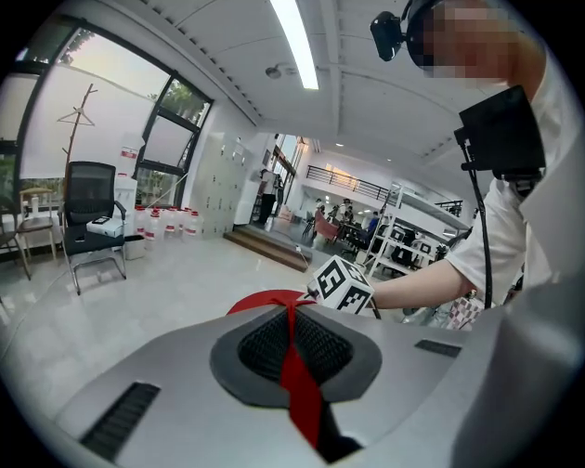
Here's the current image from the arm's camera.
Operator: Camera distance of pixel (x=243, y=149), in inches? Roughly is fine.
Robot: About 91 inches
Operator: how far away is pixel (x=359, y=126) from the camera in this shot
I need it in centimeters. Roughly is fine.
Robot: About 213 centimeters
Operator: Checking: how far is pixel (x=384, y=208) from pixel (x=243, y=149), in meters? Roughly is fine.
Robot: About 2.89 meters
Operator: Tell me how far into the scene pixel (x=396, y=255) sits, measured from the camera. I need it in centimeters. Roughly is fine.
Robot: About 270 centimeters
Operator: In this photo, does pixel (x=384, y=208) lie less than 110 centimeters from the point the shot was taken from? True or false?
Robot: False
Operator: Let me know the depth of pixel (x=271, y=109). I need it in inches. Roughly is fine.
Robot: About 92 inches
